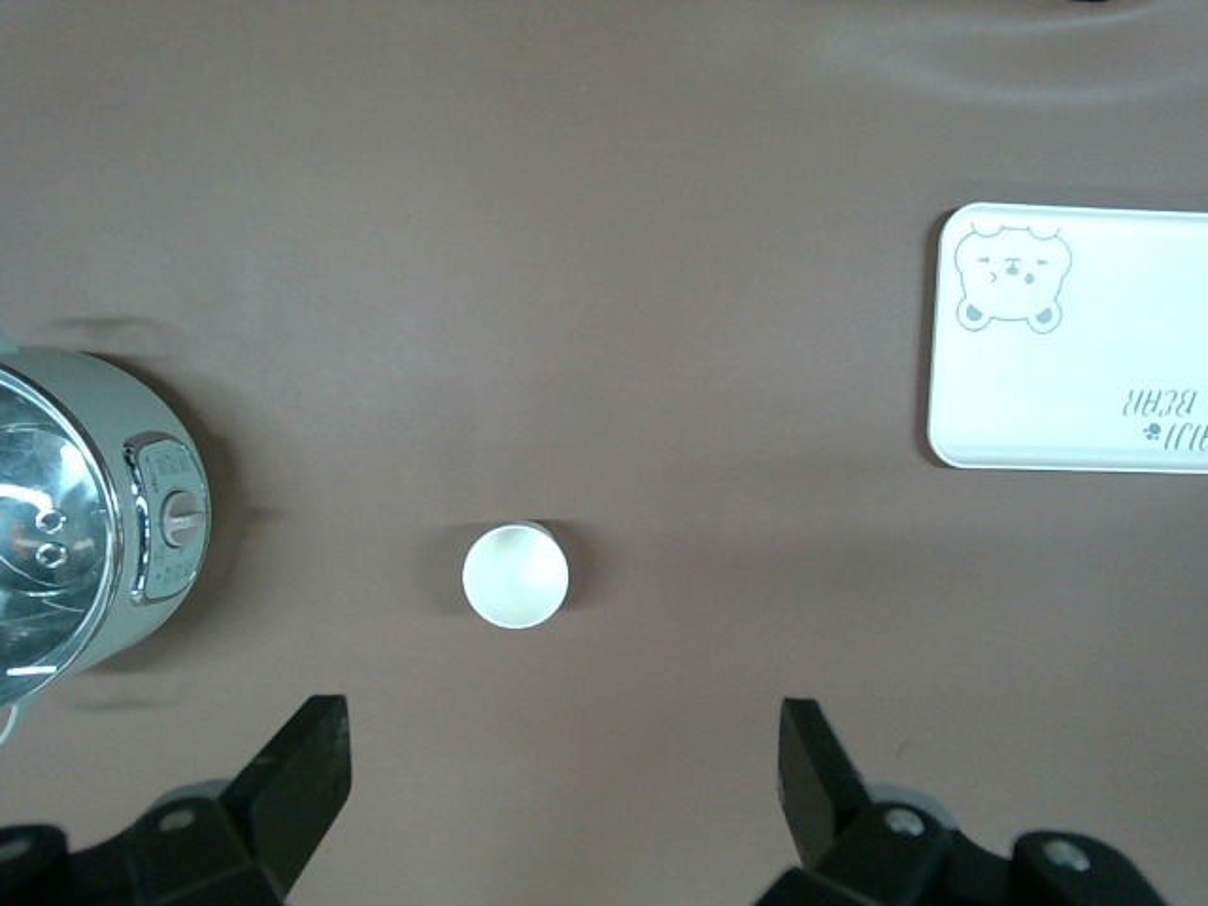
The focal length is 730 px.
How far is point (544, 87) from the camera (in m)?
0.59
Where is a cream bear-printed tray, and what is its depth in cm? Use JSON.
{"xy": [1071, 310], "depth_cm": 62.3}
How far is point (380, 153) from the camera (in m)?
0.59
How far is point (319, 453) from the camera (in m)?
0.60
